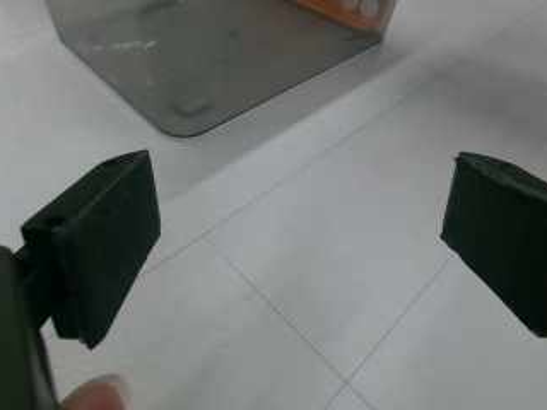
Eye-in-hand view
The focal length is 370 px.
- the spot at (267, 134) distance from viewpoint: 235mm
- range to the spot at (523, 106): 288mm
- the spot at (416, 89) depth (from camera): 286mm
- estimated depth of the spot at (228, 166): 214mm
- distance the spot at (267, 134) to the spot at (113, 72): 104mm
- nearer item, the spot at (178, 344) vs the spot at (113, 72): the spot at (178, 344)
